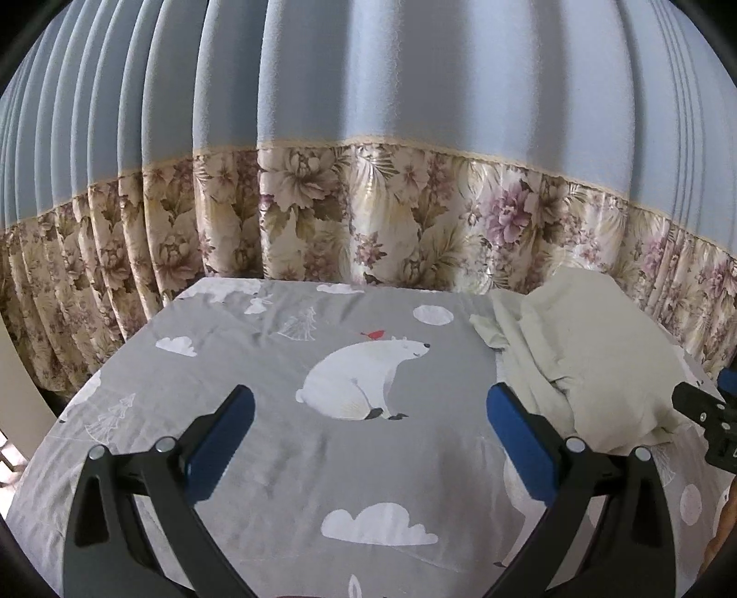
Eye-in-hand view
Going by depth from the camera, is the surface at 496,125 the nearer one relative to the surface at 482,371? Format: JSON
Answer:
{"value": false}
Going by depth from the camera, is the surface at 226,208 the nearer one relative to the surface at 284,365? Format: JSON
Answer:
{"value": false}
Would you say the surface at 409,239 sits under 28 cm away from the camera? Format: JSON
Answer:
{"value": false}
